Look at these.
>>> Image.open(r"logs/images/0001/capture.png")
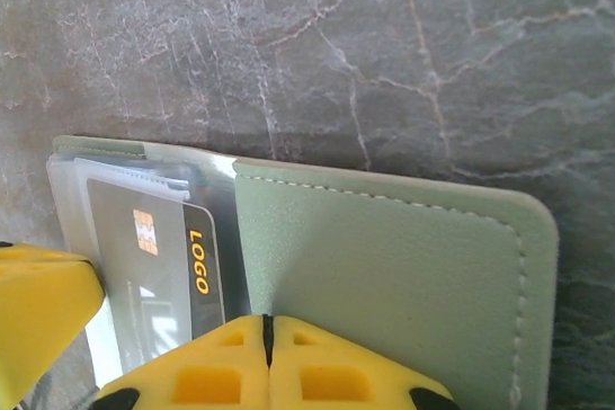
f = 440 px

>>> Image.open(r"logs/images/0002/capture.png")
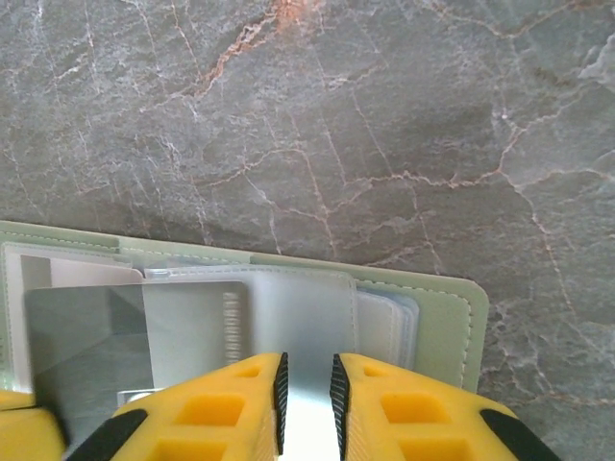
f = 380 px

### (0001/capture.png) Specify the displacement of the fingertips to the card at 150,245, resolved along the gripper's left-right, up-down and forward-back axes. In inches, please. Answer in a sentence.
The gripper-frame move from the fingertips to the card at 150,245 is 1.2 inches to the left, 0.3 inches up and 1.0 inches forward.

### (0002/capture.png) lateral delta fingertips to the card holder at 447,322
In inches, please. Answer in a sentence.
With respect to the gripper tips, the lateral displacement of the card holder at 447,322 is 1.2 inches to the right.

